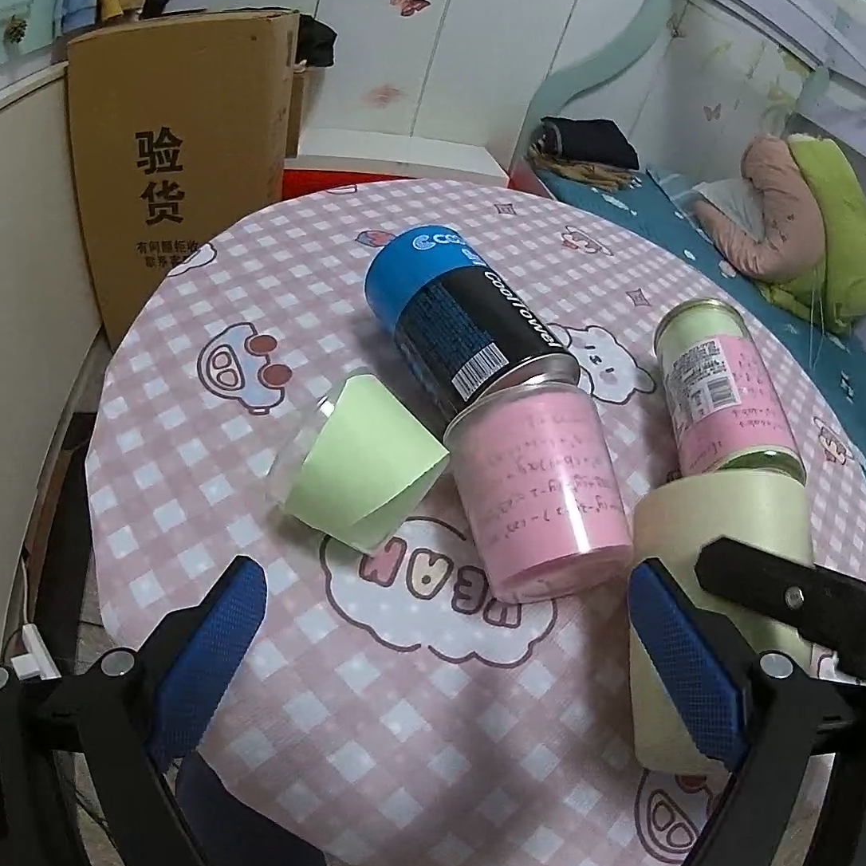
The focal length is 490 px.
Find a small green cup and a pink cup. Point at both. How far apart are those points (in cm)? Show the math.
Small green cup: pixel (360, 466), depth ≈ 15.4 cm
Pink cup: pixel (539, 490), depth ≈ 16.3 cm
Offset in the image plane ≈ 5.9 cm
Depth offset = 16.3 − 15.4 = 0.9 cm
Distance = √(offset in the image plane² + depth offset²) = √(5.9² + 0.9²) = 6.0 cm
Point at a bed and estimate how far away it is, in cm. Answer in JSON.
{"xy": [759, 301], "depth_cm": 119.1}
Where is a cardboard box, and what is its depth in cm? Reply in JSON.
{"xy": [176, 147], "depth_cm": 72.2}
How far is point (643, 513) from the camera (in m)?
0.171
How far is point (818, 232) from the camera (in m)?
1.056
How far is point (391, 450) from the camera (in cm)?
15.9
